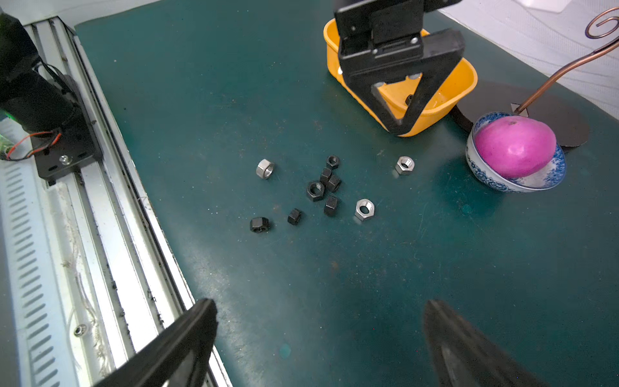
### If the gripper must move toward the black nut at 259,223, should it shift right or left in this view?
left

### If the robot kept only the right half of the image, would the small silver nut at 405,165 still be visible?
yes

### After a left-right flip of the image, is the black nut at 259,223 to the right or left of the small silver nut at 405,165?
right

